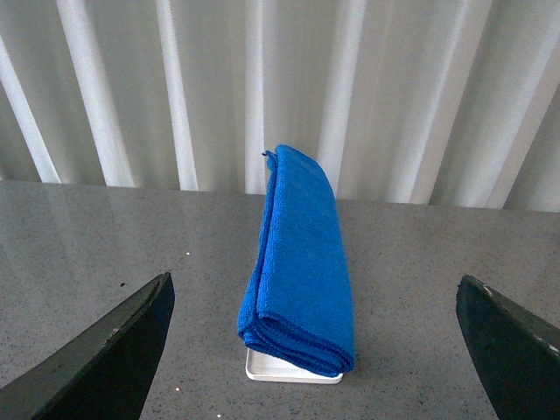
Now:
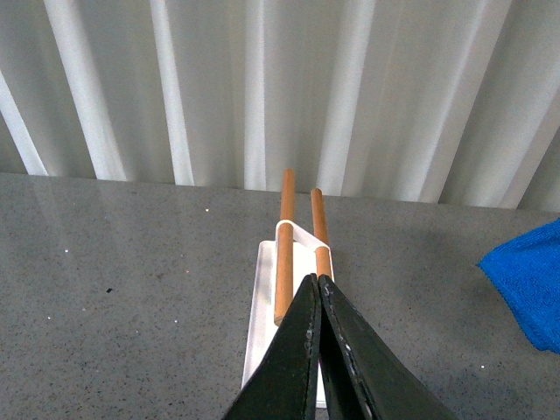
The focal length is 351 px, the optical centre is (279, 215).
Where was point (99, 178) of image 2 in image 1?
[109, 184]
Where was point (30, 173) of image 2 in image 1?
[44, 181]
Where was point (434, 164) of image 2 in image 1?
[423, 167]
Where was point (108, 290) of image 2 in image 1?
[122, 285]
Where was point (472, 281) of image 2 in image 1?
[458, 273]
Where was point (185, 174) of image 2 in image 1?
[189, 180]
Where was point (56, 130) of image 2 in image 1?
[69, 140]
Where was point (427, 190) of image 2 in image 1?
[417, 192]
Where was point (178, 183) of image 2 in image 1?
[183, 188]
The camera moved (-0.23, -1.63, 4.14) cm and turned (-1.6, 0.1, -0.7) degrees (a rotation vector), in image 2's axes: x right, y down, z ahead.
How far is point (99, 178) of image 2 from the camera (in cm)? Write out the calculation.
Same point in image 1: (109, 184)
Lens distortion: small
With the camera's turn undone = (109, 184) rotated by (1.6, -0.1, 0.7) degrees = (108, 172)
Disparity in x = 108 − 99 = 9 px, too small to triangulate
Depth by eye ≈ 70.1 cm
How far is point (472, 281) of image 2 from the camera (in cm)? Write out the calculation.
Same point in image 1: (458, 273)
Lens distortion: small
With the camera's turn undone = (458, 273) rotated by (1.6, -0.1, 0.7) degrees = (456, 265)
Disparity in x = 456 − 472 = -16 px
Pixels from centre = 456 − 279 = 177 px
Depth = (focal length × move right − pixels from centre × move ahead) / disparity = (351 × (-0.23) − 177 × 4.14) / (-16) = (-80.73 − 732.78) / (-16) = -813.51 / (-16) = 50.8 cm
